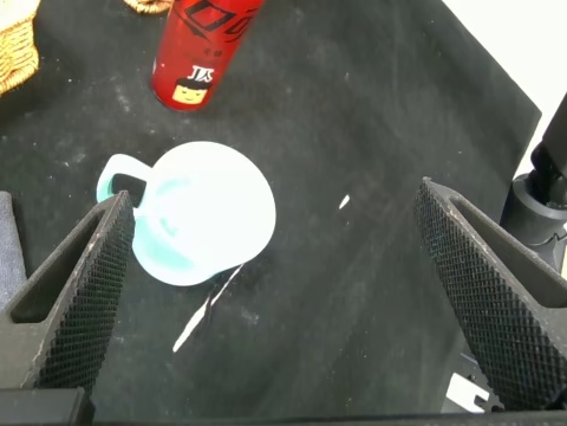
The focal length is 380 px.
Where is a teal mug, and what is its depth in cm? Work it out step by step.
Pixel: (201, 213)
Endpoints: (165, 152), (219, 272)
Size in pixels = √((219 − 165)² + (272 − 152)²) = 132 px
True size ≈ 7.6 cm
Depth = focal length × true size ÷ size in pixels = 380 × 7.6 ÷ 132 = 21.9 cm
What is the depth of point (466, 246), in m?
0.094
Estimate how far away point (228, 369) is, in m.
0.286
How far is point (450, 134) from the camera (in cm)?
52.7
